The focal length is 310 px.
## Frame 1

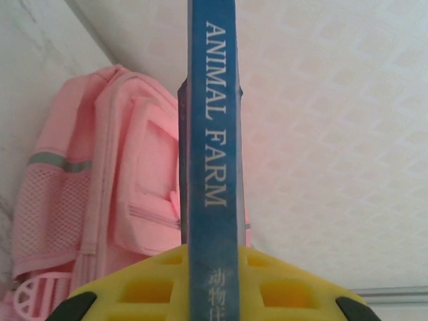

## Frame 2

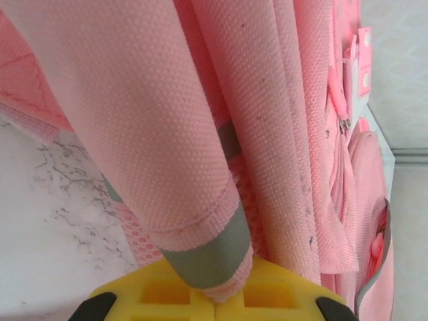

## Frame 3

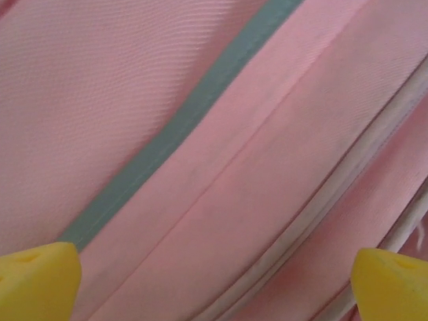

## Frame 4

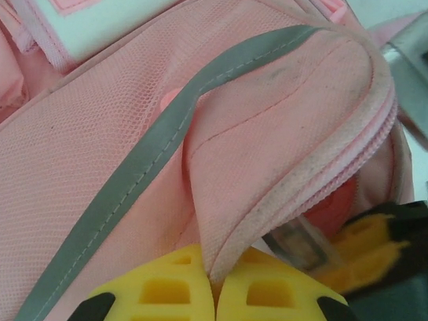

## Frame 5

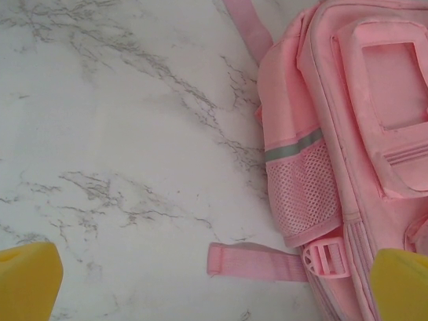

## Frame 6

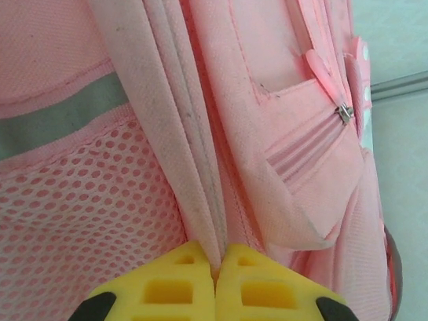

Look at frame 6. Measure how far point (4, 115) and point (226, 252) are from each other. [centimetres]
The direct distance between point (4, 115) and point (226, 252) works out to 7.1 centimeters.
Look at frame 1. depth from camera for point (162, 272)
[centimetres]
The distance from the camera to point (162, 272) comes out to 7.3 centimeters.
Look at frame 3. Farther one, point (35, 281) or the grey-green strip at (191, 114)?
Comparing how far point (35, 281) and the grey-green strip at (191, 114) are from the camera, the farther is the grey-green strip at (191, 114).
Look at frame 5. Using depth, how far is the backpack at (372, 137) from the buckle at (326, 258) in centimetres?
The Euclidean distance from the backpack at (372, 137) to the buckle at (326, 258) measures 10.6 centimeters.
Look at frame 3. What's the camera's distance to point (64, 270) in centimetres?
Point (64, 270) is at a depth of 8.7 centimeters.
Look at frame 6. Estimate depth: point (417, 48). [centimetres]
Measured from the camera, point (417, 48) is 56.6 centimeters away.
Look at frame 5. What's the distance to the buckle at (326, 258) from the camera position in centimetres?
The image puts the buckle at (326, 258) at a depth of 25.9 centimeters.
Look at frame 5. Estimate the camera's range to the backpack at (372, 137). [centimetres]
The backpack at (372, 137) is at a depth of 23.7 centimeters.
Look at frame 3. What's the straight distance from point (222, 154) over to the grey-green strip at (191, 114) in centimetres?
The distance separating point (222, 154) and the grey-green strip at (191, 114) is roughly 1.8 centimeters.
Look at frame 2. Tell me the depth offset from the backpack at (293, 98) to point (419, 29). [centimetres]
The range offset of point (419, 29) beyond the backpack at (293, 98) is 33.5 centimeters.
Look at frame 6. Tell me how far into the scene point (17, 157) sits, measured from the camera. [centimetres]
Point (17, 157) has a depth from the camera of 8.1 centimeters.
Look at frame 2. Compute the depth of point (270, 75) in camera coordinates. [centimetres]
Point (270, 75) is at a depth of 6.2 centimeters.
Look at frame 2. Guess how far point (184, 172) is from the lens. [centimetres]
Seen from the camera, point (184, 172) lies at a depth of 5.0 centimeters.
